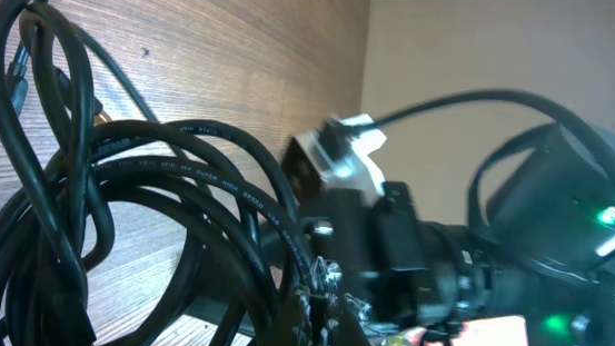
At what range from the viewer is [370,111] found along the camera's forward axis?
944 millimetres

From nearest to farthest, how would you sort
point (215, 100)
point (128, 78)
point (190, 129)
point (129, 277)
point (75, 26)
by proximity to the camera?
point (190, 129)
point (75, 26)
point (128, 78)
point (129, 277)
point (215, 100)

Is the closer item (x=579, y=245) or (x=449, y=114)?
(x=579, y=245)

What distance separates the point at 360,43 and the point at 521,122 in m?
0.421

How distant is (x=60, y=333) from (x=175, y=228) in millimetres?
237

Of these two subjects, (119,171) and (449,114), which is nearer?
(119,171)

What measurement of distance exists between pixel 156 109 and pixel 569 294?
0.318 m

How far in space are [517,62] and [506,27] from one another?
0.283ft

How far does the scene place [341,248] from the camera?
15.8cm

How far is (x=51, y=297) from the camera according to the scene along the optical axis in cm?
11.5

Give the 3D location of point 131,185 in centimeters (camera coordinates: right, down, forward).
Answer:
(-5.7, 0.4, 11.9)

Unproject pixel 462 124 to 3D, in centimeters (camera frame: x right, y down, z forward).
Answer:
(37.8, -12.0, 87.0)

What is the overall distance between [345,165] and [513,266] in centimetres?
10.8

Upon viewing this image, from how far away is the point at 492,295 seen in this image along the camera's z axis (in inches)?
7.55

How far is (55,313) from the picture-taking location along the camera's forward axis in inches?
4.58

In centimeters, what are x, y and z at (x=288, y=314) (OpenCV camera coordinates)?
(-0.4, 3.0, 7.6)

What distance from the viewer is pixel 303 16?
548 mm

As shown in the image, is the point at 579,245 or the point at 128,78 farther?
the point at 128,78

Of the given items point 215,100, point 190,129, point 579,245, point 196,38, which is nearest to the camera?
point 190,129

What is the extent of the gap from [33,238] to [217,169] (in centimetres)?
6.3

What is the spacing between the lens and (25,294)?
11.8cm

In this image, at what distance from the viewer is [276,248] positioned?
5.23 inches

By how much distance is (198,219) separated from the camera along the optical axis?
0.382ft
